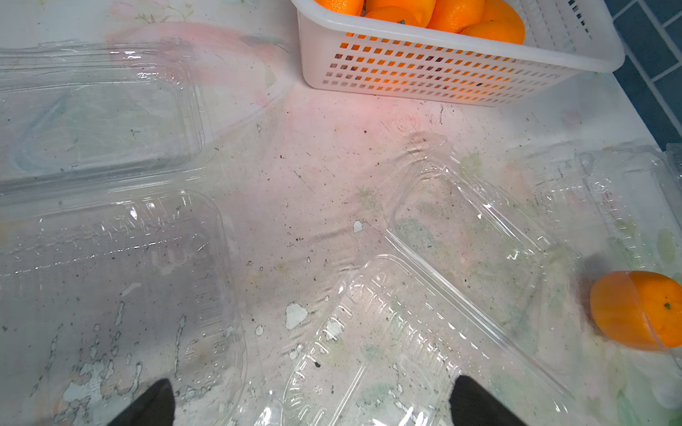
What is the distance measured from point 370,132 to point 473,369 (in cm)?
24.4

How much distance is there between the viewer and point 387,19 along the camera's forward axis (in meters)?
0.282

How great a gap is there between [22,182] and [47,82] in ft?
0.294

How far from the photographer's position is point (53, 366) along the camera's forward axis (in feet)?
0.571

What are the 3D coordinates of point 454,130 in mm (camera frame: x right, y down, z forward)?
(136, -93, 364)

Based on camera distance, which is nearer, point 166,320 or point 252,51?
point 166,320

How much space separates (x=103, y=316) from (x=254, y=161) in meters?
0.167

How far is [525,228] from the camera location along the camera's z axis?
35.1 cm

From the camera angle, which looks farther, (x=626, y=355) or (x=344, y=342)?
(x=626, y=355)

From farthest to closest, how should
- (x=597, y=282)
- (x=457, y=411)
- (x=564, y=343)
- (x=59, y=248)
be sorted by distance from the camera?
(x=597, y=282)
(x=564, y=343)
(x=59, y=248)
(x=457, y=411)

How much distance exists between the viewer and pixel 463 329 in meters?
0.285

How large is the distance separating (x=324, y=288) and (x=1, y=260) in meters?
0.244

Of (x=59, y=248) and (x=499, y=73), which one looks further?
(x=499, y=73)

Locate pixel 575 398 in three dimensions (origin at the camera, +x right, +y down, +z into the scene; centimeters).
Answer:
(23.3, 17.4, 30.4)

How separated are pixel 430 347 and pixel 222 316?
188 millimetres

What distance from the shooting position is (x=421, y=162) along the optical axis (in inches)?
13.04

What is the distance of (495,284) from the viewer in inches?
12.35

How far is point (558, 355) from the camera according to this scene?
0.313m

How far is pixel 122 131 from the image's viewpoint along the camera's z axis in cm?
23.5

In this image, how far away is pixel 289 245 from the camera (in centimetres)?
25.4

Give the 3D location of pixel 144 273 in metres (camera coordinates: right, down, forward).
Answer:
(-0.156, 0.045, 0.209)

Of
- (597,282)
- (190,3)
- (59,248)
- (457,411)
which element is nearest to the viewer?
(457,411)
